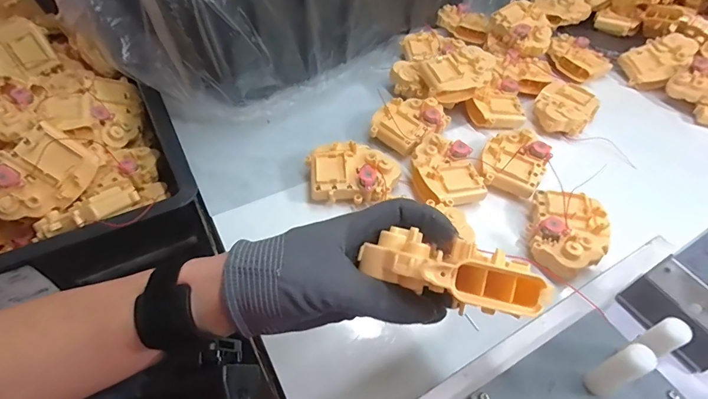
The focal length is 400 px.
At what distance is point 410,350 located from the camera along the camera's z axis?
13.13 inches

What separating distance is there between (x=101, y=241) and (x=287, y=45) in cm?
30.0

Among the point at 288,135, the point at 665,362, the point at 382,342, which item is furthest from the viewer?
the point at 288,135

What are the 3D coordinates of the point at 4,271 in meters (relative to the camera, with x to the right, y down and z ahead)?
(-0.307, 0.063, 0.349)

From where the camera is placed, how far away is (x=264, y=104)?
51.9 cm

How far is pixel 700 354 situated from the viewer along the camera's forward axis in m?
0.27

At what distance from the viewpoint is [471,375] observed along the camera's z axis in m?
0.26

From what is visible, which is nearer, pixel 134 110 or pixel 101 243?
pixel 101 243

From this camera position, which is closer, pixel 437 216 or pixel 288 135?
pixel 437 216

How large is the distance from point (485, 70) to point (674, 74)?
30.4 centimetres

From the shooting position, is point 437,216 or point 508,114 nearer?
point 437,216

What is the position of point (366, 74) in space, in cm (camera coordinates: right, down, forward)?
(1.8, -18.3, 58.5)

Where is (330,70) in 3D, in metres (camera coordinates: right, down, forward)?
(-0.033, -0.184, 0.569)

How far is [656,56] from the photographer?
0.60 metres

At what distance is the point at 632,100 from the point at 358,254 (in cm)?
57.3

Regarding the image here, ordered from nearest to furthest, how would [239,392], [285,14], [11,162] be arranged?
[239,392]
[11,162]
[285,14]

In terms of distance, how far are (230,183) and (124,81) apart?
0.23m

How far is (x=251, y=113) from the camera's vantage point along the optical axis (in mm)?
511

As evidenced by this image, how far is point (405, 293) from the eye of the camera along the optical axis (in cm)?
22.3

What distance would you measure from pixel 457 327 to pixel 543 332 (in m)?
0.09

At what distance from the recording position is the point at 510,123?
509 mm

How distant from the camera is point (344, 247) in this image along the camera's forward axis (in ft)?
0.79

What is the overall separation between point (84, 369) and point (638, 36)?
2.797 ft
